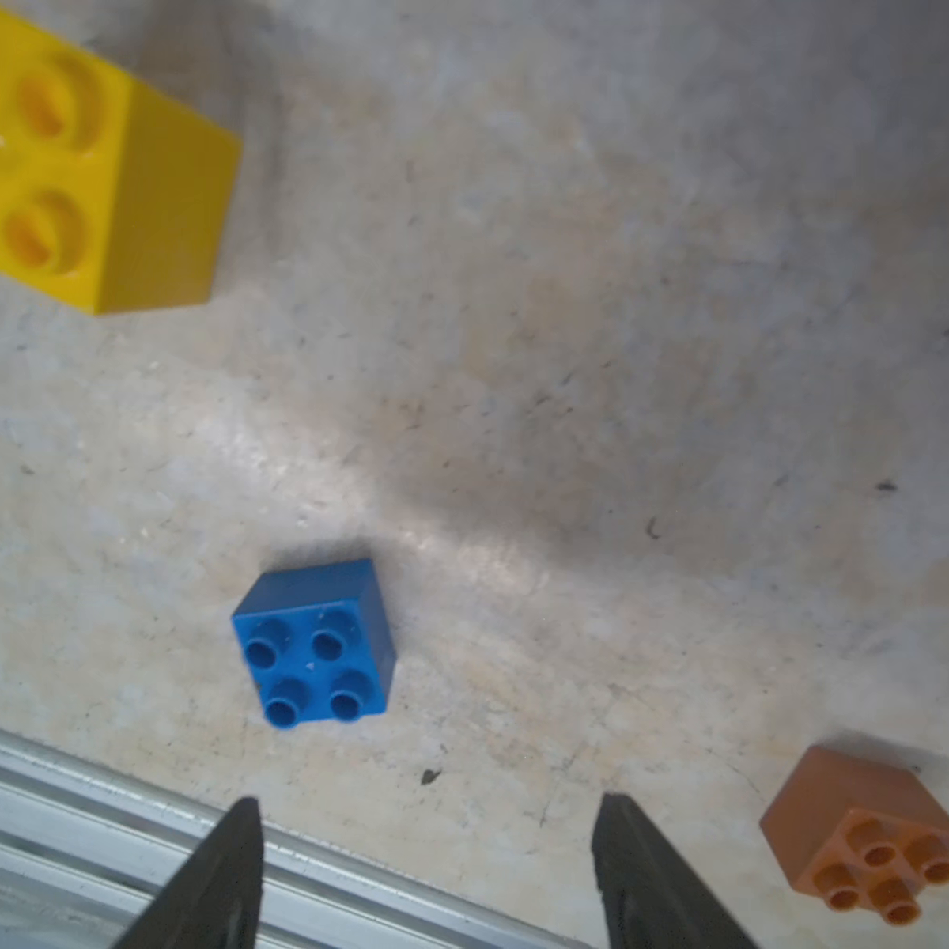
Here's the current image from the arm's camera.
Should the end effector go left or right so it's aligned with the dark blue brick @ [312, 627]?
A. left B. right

A

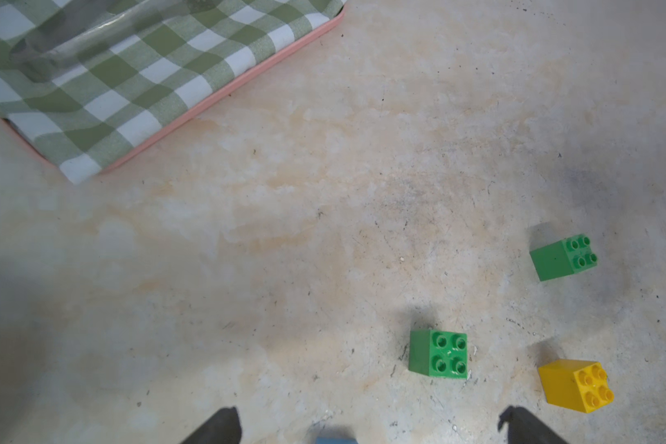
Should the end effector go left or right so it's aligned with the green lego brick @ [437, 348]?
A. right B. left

A

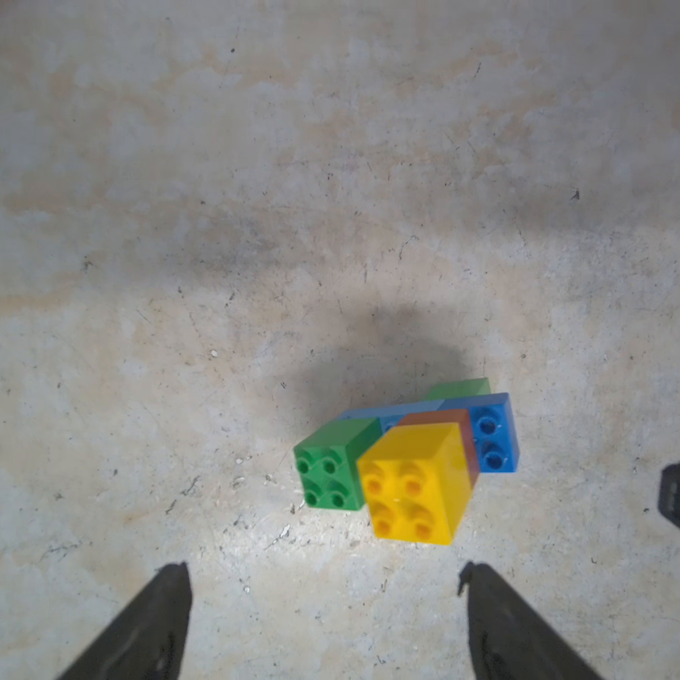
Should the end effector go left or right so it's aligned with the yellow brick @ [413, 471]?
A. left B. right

B

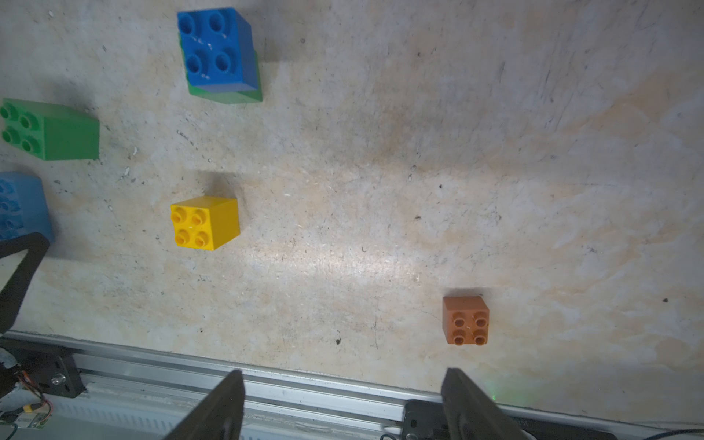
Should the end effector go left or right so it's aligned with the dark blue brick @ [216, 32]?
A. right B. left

B

